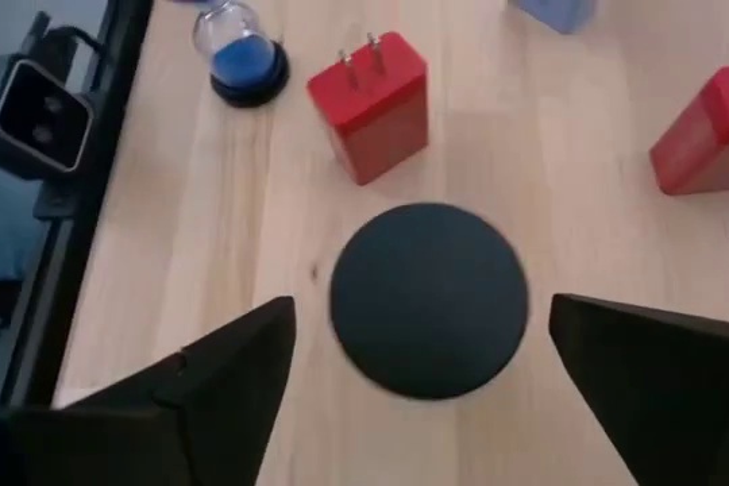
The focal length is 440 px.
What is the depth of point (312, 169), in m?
0.228
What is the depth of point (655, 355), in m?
0.072
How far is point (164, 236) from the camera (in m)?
0.225
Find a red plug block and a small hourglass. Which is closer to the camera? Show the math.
Red plug block: at (369, 92), depth: about 17.5 cm
Small hourglass: at (246, 56), depth: about 22.8 cm
Depths: 17.5 < 22.8
Closer: red plug block
